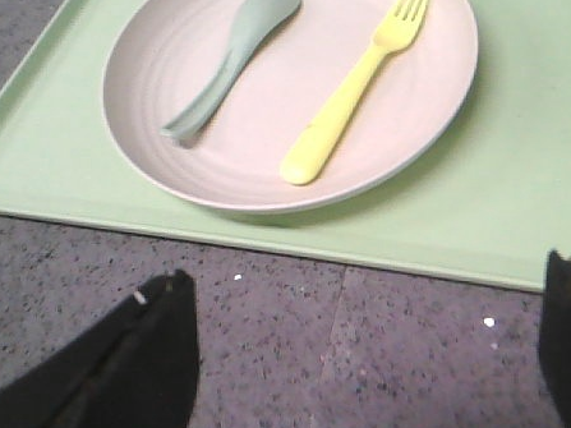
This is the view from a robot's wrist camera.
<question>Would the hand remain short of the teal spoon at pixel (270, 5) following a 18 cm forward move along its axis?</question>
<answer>yes</answer>
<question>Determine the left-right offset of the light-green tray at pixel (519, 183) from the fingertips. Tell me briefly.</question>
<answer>Approximately 8.4 cm to the right.</answer>
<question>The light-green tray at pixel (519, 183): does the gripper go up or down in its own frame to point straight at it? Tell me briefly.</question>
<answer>Shift down.</answer>
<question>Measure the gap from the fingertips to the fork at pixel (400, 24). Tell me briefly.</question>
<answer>The fork at pixel (400, 24) is 31.3 cm away.</answer>
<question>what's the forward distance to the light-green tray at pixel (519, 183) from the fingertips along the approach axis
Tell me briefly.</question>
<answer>Around 20.8 cm to go.</answer>
